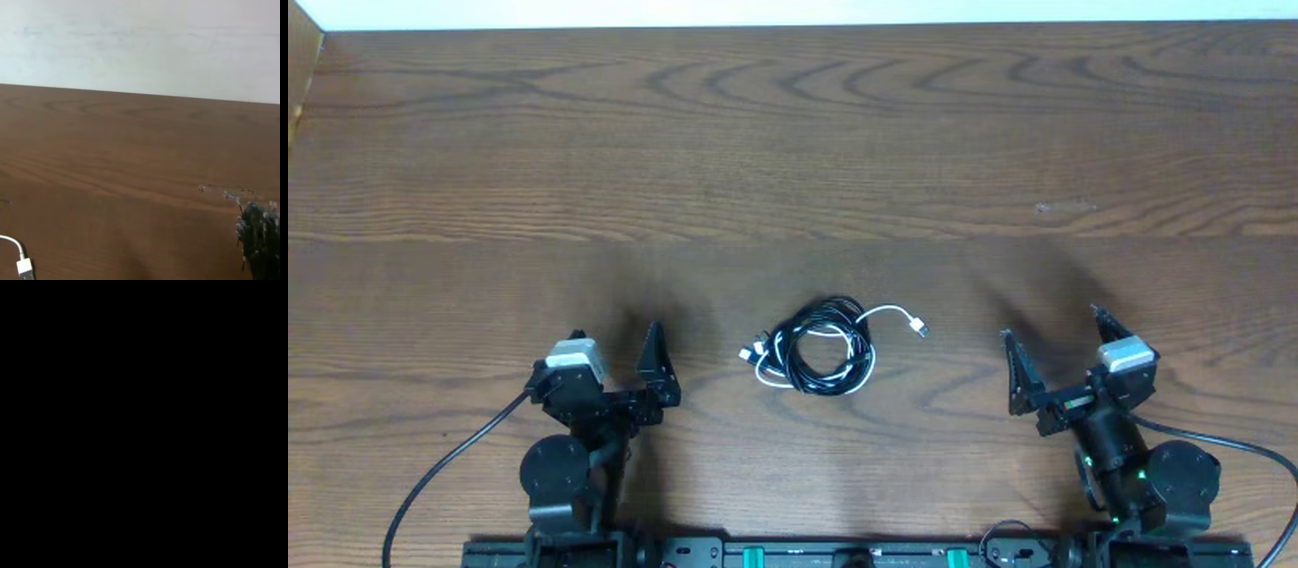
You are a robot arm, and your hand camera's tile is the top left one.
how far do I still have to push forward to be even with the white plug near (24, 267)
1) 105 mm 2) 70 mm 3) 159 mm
1
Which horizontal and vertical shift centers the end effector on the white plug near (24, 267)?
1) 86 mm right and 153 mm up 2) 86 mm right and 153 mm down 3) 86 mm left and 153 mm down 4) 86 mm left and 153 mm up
3
